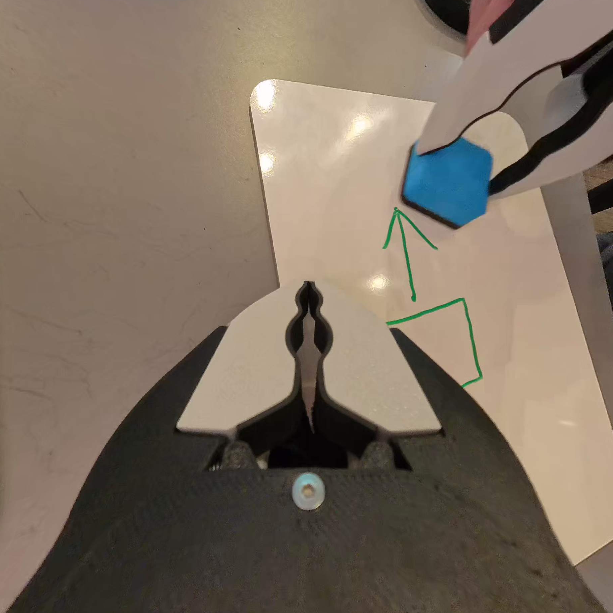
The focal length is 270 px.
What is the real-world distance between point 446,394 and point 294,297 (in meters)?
0.064

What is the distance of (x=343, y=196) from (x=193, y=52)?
11.6cm

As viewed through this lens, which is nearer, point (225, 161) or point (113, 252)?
point (113, 252)

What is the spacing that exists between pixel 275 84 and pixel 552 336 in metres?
0.256

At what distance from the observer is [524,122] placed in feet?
0.755

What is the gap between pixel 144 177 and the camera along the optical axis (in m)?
0.134

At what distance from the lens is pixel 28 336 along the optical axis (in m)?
0.111

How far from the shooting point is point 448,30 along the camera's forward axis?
0.221 metres

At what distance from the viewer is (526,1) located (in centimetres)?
9.9

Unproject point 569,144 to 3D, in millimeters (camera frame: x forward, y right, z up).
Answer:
(133, 132, 81)

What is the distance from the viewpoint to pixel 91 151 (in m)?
0.129

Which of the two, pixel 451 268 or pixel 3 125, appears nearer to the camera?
pixel 3 125

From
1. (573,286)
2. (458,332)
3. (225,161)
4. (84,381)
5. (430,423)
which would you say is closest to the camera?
(430,423)

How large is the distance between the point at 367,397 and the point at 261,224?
0.111m

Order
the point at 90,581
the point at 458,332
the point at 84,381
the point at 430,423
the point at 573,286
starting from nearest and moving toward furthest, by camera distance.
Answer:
the point at 90,581
the point at 430,423
the point at 84,381
the point at 458,332
the point at 573,286

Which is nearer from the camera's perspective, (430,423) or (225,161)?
(430,423)

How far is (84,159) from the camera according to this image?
127 mm

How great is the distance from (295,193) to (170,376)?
0.121 meters

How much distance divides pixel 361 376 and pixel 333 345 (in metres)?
0.014

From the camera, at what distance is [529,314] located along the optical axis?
19.3cm

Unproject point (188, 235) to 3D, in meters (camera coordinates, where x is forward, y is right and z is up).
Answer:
(0.135, -0.059, 0.036)

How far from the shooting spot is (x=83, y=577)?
0.040m

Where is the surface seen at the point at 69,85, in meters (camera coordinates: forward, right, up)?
(0.131, -0.114, 0.107)
